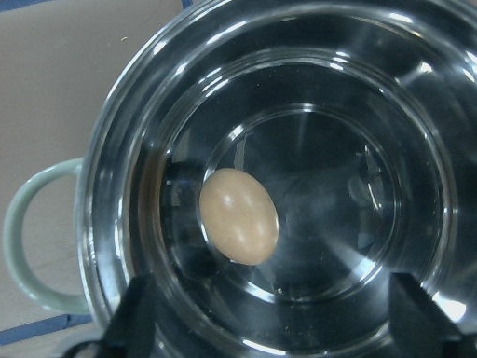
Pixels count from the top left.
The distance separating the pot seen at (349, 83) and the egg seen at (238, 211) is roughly 10.4 centimeters.
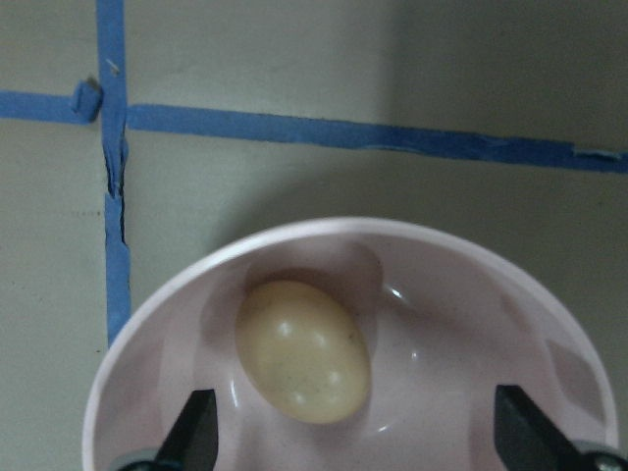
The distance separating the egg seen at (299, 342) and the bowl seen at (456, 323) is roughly 6.1 centimeters.
